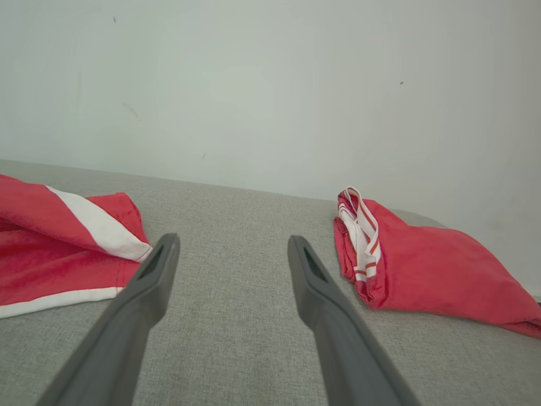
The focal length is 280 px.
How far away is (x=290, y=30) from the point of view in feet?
1.796

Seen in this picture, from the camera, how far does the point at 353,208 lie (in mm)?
361

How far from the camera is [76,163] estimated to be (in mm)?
604

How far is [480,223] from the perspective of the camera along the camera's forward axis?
71.5 centimetres

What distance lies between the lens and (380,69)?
582 mm

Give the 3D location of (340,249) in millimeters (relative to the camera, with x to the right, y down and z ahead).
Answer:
(75, 52, 317)

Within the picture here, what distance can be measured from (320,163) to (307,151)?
1.50 inches

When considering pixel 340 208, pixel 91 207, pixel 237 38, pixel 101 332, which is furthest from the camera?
pixel 237 38

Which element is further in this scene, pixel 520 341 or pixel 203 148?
pixel 203 148

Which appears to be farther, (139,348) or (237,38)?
(237,38)

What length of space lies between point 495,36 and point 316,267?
0.713 m

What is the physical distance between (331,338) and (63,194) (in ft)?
0.871

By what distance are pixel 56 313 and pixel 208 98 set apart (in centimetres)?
49.8

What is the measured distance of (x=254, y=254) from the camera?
0.935 feet

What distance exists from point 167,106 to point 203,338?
1.712 feet

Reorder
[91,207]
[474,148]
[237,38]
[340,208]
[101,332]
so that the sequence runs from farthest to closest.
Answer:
[474,148], [237,38], [340,208], [91,207], [101,332]

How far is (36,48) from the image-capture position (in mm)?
518

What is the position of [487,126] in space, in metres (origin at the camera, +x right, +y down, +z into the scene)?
(0.448, -0.158, 0.633)

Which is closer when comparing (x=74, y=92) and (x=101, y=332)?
(x=101, y=332)

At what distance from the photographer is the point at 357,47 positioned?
56.6cm

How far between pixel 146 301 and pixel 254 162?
0.567m

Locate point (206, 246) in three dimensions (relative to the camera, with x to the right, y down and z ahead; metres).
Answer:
(-0.069, 0.045, 0.281)

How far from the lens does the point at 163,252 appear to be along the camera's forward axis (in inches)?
3.63
